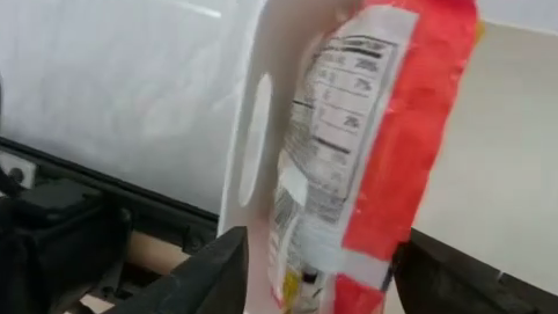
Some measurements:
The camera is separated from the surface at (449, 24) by 3.1 inches.
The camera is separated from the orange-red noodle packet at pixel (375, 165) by 3.2 inches.
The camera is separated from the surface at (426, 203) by 8.3 inches.
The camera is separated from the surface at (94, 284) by 8.2 inches.
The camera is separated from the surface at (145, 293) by 2.6 inches.
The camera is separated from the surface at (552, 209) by 8.0 inches.
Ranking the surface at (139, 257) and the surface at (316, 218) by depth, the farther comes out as the surface at (139, 257).
